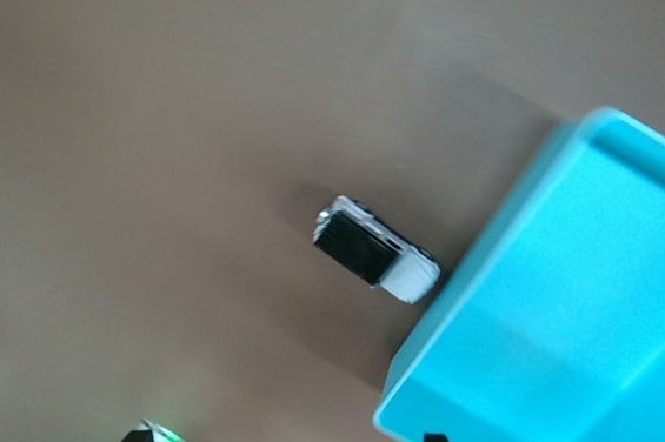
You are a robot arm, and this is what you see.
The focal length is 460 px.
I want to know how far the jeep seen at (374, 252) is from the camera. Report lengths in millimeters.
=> 410 mm
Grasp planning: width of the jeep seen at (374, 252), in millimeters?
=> 52 mm
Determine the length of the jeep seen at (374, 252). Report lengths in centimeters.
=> 12.3 cm
